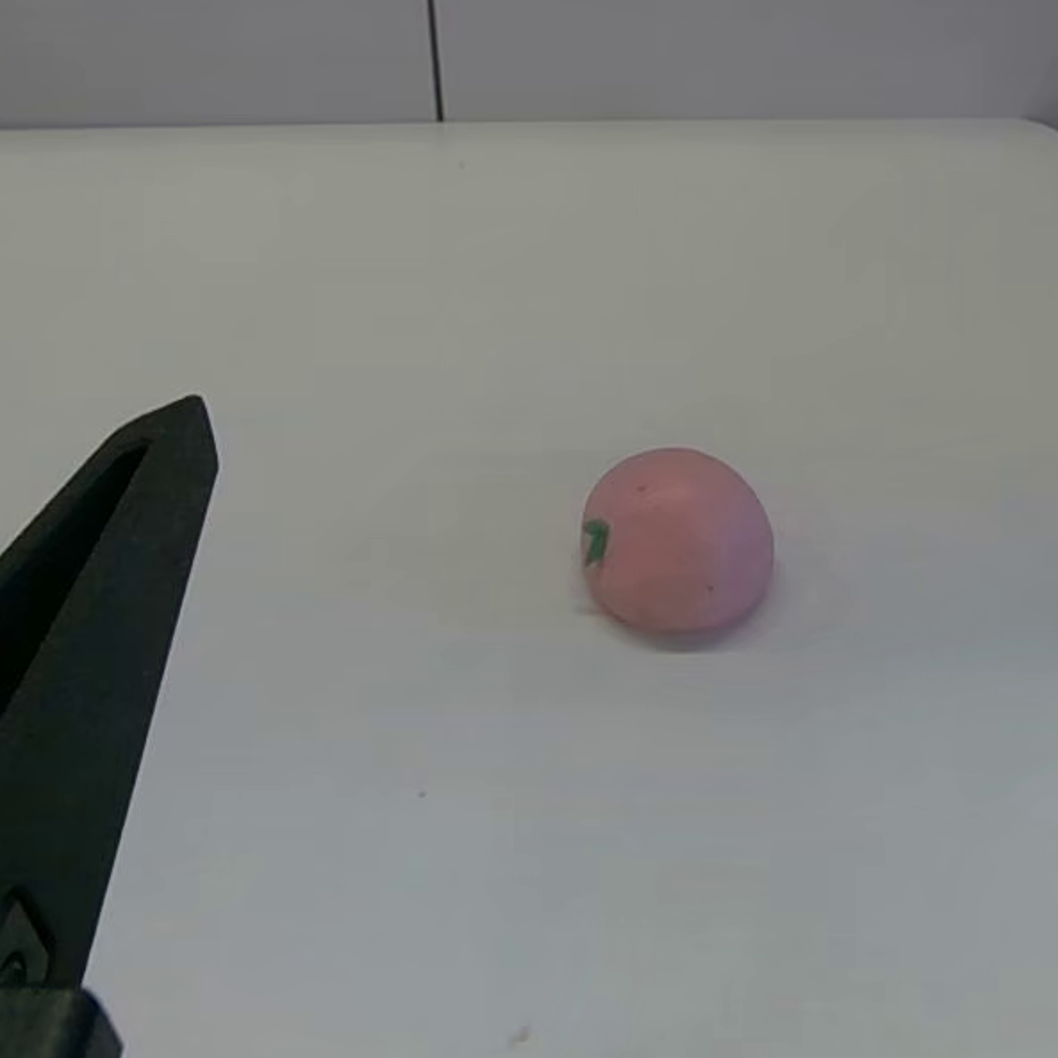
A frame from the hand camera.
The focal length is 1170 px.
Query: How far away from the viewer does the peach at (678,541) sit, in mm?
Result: 390 mm
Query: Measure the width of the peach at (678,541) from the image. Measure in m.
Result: 0.068 m
